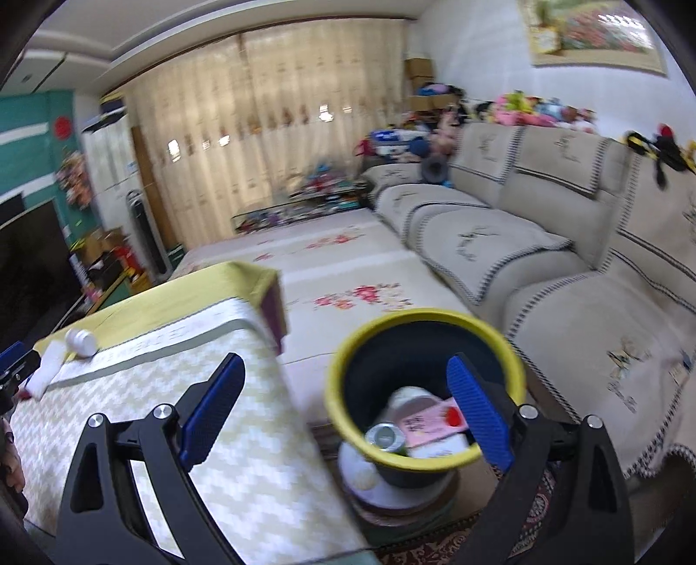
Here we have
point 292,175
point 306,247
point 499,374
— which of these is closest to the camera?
point 499,374

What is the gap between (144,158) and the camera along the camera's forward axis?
2012 millimetres

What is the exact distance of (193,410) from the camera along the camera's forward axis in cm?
7.0

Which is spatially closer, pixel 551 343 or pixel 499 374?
pixel 499 374

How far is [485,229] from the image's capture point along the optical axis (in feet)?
3.41

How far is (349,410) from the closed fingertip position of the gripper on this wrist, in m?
0.23

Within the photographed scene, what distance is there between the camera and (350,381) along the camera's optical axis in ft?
1.12

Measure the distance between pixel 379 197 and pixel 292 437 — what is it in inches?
77.50

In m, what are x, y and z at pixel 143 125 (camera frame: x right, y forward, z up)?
(-2.205, 1.883, 1.745)

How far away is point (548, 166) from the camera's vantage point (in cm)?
100.2

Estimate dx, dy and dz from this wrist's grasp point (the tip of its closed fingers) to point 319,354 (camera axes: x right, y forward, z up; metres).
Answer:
(-0.106, 0.896, -0.238)

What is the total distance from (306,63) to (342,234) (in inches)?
75.47

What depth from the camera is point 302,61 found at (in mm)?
1991

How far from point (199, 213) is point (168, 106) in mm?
1332

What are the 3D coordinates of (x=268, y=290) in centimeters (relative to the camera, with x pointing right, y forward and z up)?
(-16.6, 55.8, -1.2)

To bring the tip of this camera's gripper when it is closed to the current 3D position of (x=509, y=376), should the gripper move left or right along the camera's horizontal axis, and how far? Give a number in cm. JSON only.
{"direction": "right", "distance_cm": 20.1}

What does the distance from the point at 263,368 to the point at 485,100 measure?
2.40 metres

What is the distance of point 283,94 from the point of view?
2.18 metres

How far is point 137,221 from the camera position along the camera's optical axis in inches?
72.99

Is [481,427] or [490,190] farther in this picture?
[490,190]

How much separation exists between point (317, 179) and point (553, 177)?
7.384 ft

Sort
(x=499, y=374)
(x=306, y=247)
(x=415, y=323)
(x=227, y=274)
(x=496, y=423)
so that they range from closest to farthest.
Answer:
(x=496, y=423) → (x=499, y=374) → (x=415, y=323) → (x=227, y=274) → (x=306, y=247)

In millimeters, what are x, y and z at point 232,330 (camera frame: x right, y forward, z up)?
(-155, 338, -61)

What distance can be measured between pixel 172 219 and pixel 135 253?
25.73 inches

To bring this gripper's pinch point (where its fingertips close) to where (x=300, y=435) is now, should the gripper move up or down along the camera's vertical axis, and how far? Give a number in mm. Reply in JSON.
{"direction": "down", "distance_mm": 111}

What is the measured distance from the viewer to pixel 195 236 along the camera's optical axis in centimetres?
265.4

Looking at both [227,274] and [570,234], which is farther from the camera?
[570,234]
